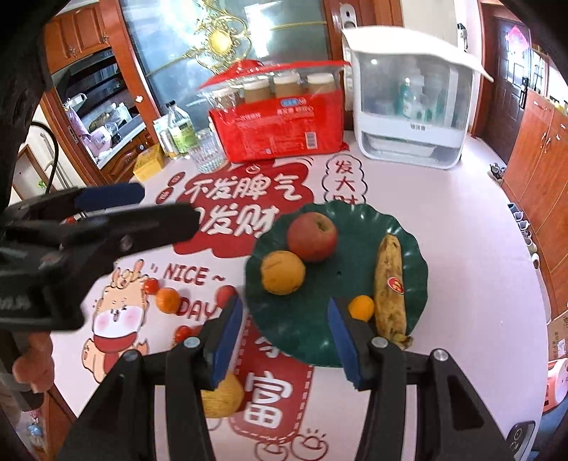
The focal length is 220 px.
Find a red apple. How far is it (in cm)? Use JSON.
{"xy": [311, 237], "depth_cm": 25.9}
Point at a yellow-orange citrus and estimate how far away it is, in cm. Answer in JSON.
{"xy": [283, 272], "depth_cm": 24.3}
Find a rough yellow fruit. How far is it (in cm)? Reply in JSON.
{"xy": [222, 395], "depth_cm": 16.9}
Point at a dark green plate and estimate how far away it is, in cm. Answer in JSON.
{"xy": [341, 255], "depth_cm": 29.1}
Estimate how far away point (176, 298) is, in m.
0.28
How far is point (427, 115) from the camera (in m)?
0.29
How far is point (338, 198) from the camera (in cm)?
37.1
